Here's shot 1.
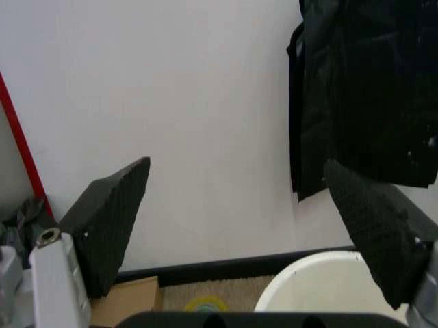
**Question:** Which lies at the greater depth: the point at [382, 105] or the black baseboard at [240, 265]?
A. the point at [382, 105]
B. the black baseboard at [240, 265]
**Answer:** B.

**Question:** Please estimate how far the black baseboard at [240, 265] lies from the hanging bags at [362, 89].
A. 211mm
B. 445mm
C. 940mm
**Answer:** B.

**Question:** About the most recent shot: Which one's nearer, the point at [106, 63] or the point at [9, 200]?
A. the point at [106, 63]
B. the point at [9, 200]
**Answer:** A.

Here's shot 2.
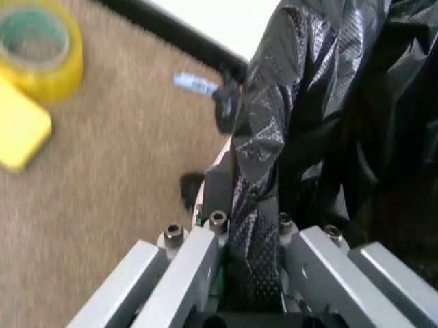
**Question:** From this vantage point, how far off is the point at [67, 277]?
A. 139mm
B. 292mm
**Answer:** B.

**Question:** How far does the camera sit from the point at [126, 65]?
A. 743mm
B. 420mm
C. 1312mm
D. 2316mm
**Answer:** B.

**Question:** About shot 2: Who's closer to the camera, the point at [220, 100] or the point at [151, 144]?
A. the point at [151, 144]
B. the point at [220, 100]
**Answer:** A.

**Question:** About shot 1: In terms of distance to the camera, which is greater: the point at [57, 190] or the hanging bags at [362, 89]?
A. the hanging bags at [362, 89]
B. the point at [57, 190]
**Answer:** B.

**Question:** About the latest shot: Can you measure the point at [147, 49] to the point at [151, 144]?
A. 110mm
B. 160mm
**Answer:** B.

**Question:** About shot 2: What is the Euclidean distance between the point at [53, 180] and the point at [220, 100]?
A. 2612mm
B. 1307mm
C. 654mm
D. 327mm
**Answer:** D.

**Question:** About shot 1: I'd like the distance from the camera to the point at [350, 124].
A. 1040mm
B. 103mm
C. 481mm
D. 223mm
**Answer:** C.

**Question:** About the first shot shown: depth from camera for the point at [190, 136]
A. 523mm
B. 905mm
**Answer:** A.

